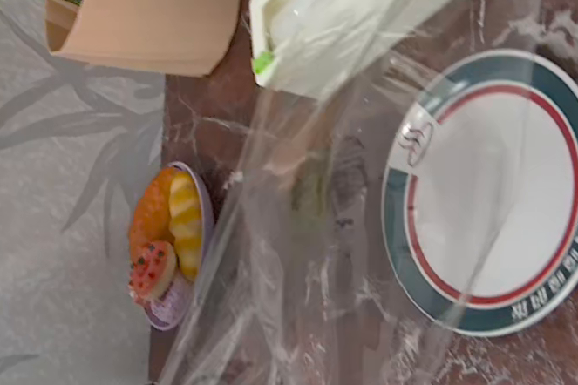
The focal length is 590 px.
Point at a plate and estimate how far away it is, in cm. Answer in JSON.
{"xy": [497, 165], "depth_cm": 41.2}
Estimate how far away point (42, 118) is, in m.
0.838
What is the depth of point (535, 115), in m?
0.390
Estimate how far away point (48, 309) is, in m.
0.814
